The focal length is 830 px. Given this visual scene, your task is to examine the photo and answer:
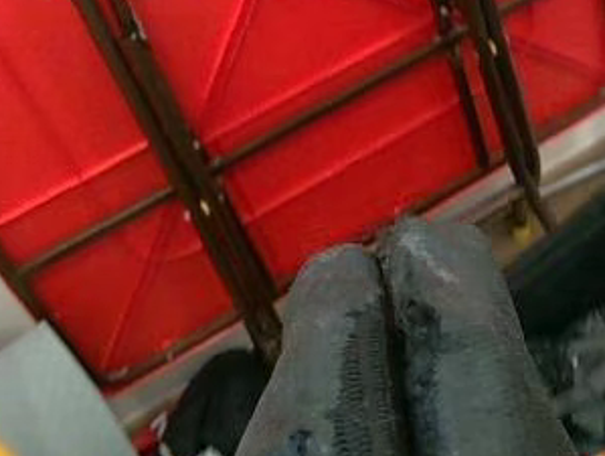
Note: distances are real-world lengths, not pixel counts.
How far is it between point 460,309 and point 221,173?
0.913 meters

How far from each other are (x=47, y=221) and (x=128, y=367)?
23.9 cm

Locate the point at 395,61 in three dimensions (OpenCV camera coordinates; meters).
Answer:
(0.116, -0.205, 0.999)

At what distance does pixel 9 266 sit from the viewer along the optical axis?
0.946 meters

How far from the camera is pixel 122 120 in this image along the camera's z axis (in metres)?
0.916

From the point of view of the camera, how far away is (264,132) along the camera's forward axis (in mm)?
983

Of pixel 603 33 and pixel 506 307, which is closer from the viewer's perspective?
pixel 506 307

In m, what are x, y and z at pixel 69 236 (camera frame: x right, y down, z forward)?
(-0.264, 0.007, 0.963)

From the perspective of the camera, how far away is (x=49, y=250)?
0.960 m

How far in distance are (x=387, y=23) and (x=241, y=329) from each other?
47.8 cm

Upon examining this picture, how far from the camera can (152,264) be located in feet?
3.351

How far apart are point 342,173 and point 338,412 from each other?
99.1 centimetres

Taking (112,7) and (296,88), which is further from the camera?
(296,88)

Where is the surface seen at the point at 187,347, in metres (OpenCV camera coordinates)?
(-0.146, 0.150, 1.090)

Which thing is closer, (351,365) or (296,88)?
(351,365)

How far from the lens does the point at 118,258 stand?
3.278 ft

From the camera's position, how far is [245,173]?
100.2 centimetres

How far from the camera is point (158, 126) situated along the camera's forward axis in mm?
874

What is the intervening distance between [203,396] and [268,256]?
241mm

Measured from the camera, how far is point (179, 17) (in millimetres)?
876

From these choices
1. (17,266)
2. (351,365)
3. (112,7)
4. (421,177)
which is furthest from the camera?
(421,177)

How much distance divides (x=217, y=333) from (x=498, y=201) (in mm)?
422

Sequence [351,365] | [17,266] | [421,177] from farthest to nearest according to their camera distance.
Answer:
[421,177], [17,266], [351,365]
